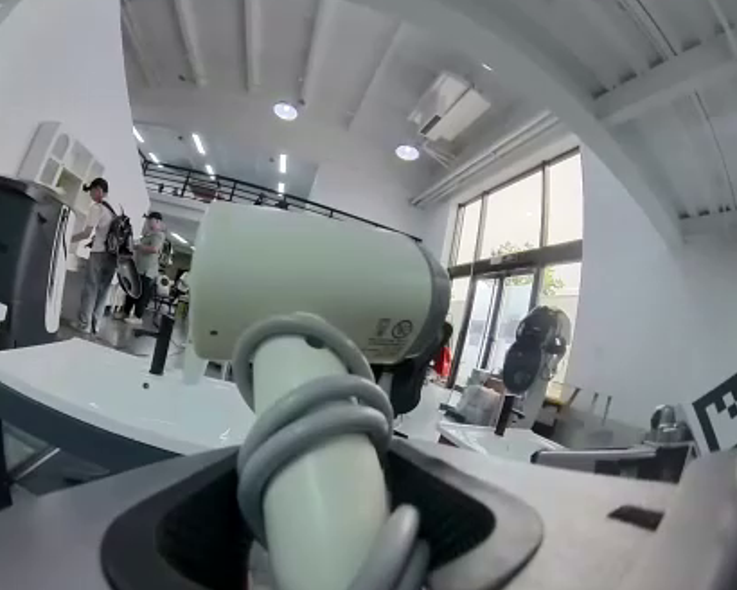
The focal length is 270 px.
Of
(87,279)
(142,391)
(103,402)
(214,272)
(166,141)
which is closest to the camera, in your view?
(214,272)

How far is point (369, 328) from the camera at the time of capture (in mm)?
124

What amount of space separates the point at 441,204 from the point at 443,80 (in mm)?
3388

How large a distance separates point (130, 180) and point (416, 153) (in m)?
5.692

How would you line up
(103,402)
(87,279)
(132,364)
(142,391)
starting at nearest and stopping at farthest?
(103,402) < (142,391) < (132,364) < (87,279)

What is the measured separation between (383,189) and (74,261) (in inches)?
272.58

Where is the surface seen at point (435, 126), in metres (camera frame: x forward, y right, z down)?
(5.315, 1.503, -3.547)

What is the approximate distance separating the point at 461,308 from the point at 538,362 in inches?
157.52

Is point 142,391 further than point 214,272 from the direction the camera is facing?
Yes

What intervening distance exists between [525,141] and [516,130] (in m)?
0.294

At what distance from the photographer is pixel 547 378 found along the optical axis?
2143 mm

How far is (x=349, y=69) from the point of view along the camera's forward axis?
15.925 feet

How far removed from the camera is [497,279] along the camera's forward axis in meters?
5.421

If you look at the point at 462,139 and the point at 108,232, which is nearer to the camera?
the point at 108,232

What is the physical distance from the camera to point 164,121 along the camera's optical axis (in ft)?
15.289

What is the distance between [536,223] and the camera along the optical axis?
191.18 inches

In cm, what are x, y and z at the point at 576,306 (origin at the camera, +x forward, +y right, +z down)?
(372.9, 317.3, 13.5)

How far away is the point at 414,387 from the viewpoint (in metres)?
1.554

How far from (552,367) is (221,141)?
755.0cm

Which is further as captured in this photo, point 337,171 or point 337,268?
point 337,171

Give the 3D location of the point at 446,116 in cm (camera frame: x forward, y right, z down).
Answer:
(500.8, 166.8, -361.2)

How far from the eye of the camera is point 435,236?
23.383ft

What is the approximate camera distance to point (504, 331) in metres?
4.888
